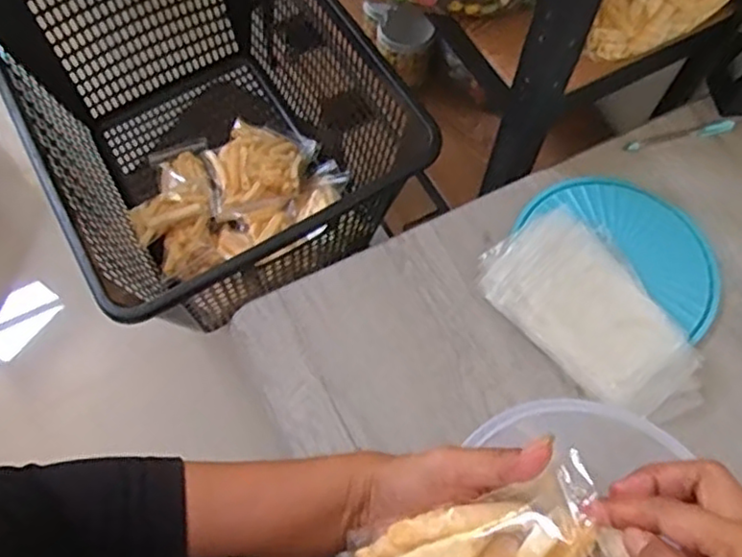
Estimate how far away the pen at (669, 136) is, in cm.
77.7
